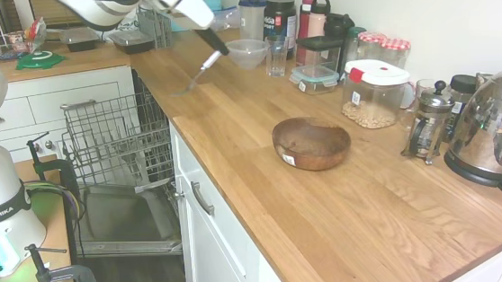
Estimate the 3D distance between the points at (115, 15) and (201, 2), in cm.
17.9
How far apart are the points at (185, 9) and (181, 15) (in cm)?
8.5
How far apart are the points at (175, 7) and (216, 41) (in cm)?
14.7
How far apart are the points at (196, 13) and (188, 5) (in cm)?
2.3
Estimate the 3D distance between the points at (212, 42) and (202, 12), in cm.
11.9
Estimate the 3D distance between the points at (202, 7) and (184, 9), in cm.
3.8
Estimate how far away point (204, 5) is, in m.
0.73
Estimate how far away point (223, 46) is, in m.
0.86
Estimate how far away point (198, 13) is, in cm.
73.0
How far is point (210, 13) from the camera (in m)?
0.74
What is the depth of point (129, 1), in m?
0.68
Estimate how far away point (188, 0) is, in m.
0.72
